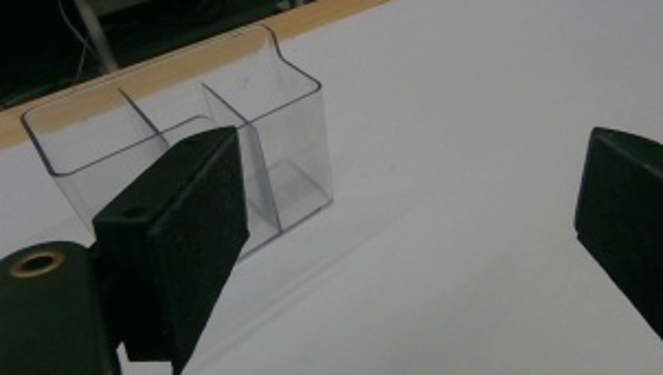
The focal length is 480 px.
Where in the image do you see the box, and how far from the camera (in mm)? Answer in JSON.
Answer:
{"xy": [293, 148], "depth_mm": 264}

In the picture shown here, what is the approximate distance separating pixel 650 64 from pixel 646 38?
2.08 inches

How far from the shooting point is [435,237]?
0.287m

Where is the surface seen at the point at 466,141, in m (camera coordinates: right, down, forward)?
(0.101, -0.035, 0.349)

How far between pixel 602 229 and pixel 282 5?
2.184m

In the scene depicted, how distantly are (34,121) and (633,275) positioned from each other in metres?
0.249

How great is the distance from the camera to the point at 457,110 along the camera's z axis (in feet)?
1.242

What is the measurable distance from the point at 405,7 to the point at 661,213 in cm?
49.6

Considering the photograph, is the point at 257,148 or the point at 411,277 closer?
the point at 257,148

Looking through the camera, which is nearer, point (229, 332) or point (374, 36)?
point (229, 332)

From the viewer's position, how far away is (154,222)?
0.241 feet

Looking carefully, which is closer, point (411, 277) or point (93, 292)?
point (93, 292)

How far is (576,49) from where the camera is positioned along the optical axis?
0.430 meters

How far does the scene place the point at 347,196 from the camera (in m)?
0.322

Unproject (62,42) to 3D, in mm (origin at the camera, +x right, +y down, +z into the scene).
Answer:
(-1034, -562, 1932)

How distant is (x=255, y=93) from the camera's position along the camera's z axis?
0.296 meters

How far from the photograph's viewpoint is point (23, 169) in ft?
1.252

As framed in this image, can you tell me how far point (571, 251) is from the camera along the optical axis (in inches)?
10.51
